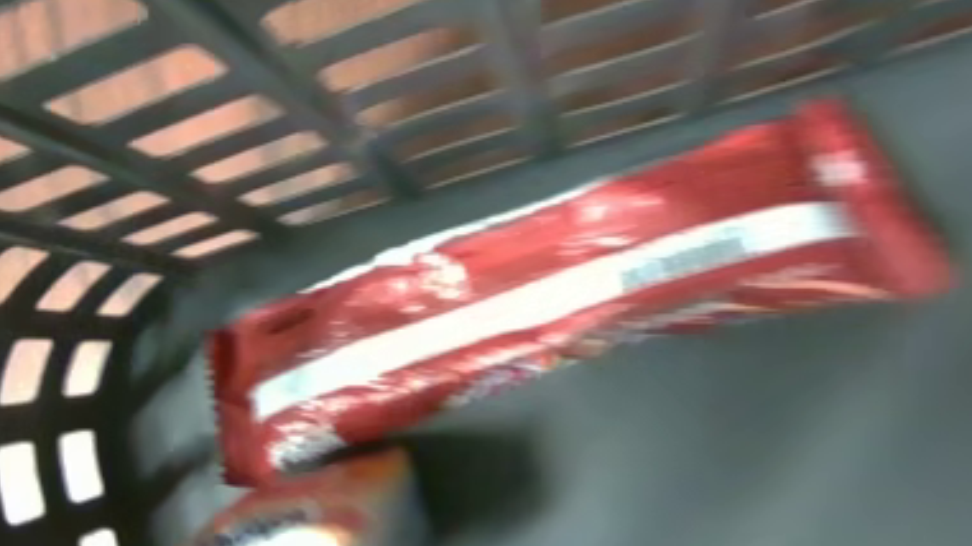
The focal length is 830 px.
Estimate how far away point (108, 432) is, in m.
0.242
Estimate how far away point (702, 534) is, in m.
0.213
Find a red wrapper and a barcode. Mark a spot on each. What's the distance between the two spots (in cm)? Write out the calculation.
Red wrapper: at (766, 225), depth ≈ 18.0 cm
Barcode: at (720, 251), depth ≈ 18.2 cm
Gap across the image ≈ 1.1 cm
Depth gap = 18.2 - 18.0 = 0.2 cm
Distance = sqrt(gap across the image^2 + depth gap^2) = sqrt(1.1^2 + 0.2^2) = 1.1 cm
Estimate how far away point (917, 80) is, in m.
0.191
